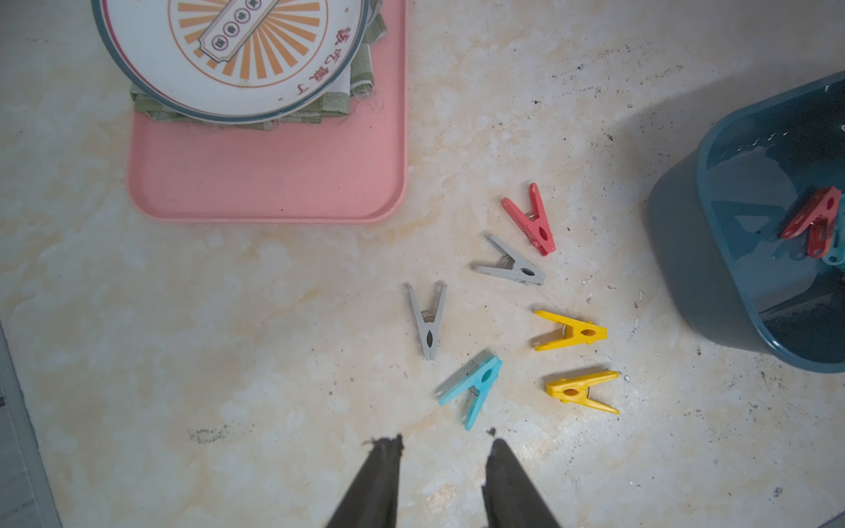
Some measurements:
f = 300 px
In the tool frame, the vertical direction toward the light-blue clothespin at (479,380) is down.
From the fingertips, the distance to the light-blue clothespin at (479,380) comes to 13.3 cm.
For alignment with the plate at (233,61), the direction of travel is left.
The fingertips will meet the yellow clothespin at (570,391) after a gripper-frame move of 10.8 cm to the right, 8.9 cm down and 10.6 cm forward.
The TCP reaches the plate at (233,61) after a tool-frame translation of 15.8 cm to the left, 12.6 cm up and 22.0 cm forward.
